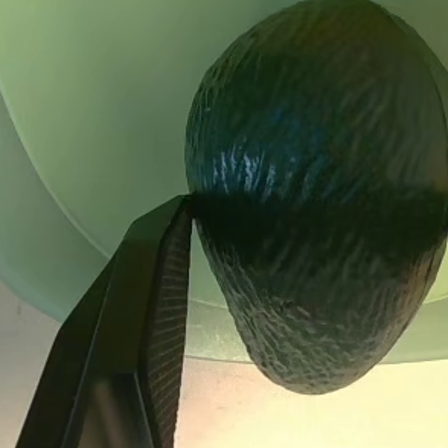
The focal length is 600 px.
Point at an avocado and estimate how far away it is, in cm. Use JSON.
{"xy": [325, 136], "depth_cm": 10.2}
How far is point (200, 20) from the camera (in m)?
0.143
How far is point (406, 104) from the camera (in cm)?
10.5
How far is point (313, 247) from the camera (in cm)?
10.7
